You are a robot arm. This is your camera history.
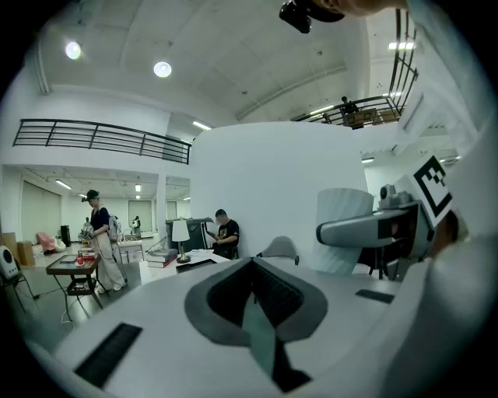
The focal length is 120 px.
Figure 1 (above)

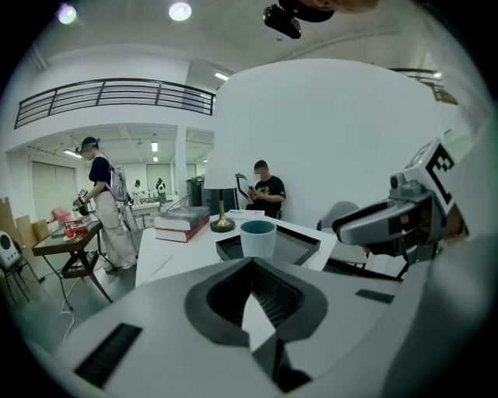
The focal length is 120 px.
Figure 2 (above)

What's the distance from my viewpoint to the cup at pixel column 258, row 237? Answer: The cup at pixel column 258, row 237 sits about 0.7 ft away.
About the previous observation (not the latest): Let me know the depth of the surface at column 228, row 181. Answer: The camera is 7.4 ft from the surface at column 228, row 181.
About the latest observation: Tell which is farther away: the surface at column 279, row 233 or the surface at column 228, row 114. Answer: Probably the surface at column 228, row 114.
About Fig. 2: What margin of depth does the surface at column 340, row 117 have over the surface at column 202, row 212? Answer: The surface at column 340, row 117 is farther by 1.1 ft.
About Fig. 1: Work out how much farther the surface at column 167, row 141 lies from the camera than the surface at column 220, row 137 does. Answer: Estimated 1.8 ft.
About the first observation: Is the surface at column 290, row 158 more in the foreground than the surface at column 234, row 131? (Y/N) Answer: Y
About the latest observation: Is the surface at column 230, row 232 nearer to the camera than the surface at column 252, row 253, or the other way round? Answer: The surface at column 252, row 253, it seems.
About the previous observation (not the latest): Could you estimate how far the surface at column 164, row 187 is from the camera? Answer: Somewhere near 9.3 ft.
